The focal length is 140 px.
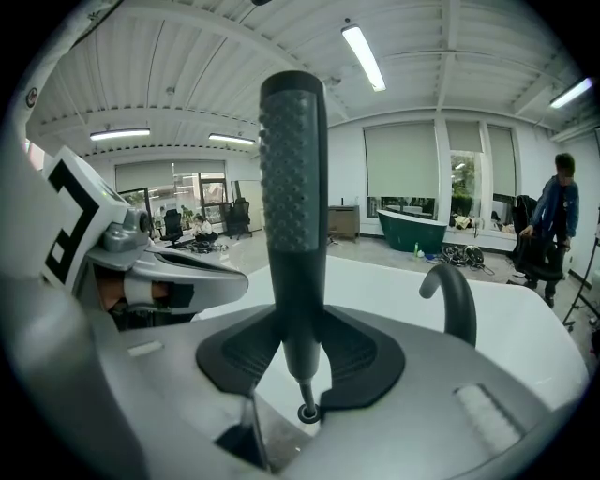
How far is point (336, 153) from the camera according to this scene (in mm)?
3009

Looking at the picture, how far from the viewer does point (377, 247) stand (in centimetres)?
241.1

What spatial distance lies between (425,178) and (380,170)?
93.8cm

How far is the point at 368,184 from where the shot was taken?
2.864 meters

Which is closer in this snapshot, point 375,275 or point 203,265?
point 203,265

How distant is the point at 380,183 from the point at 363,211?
71.6cm

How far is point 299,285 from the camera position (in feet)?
0.212

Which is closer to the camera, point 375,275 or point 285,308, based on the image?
point 285,308

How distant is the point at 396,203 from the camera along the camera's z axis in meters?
2.666

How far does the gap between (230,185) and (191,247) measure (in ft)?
8.278

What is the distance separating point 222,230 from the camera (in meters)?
4.424

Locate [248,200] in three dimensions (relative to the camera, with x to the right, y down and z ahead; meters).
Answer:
(-1.790, -1.201, 4.391)

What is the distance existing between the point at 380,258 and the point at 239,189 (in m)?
4.267

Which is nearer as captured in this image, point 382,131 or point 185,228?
point 382,131

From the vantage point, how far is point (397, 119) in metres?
2.037

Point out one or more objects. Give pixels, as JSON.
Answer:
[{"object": "black dimpled shower head handle", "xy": [292, 188]}, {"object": "faucet", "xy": [455, 295]}, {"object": "person", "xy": [558, 220]}]

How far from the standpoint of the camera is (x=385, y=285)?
63.6 cm

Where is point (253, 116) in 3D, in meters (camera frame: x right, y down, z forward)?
(-1.053, -2.529, 2.364)
